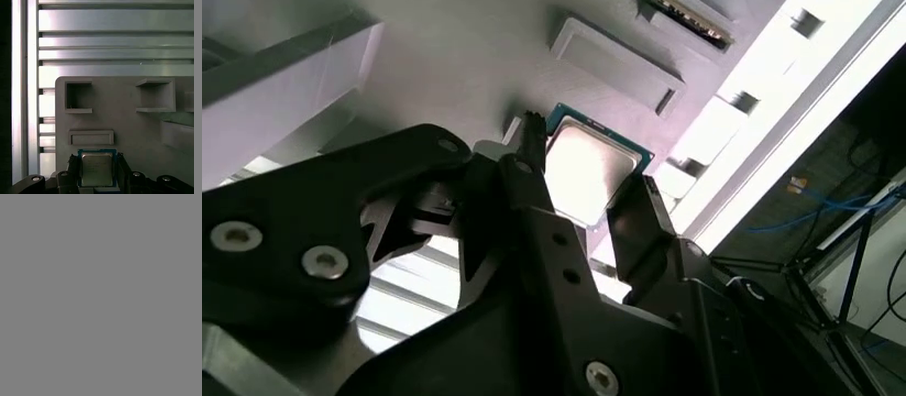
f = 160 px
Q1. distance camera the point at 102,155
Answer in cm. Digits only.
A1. 14.4

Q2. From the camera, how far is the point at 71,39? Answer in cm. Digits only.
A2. 22.3

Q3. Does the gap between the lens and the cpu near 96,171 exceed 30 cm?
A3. no

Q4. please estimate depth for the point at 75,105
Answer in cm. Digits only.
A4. 21.2

